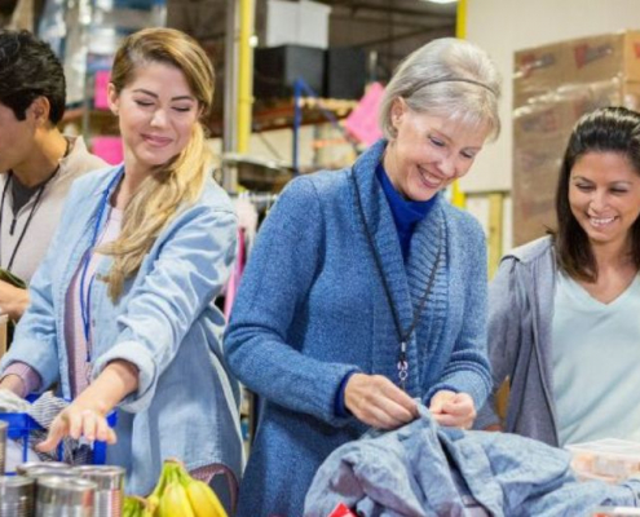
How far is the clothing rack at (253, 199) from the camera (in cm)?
513.9
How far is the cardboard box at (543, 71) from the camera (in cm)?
468.4
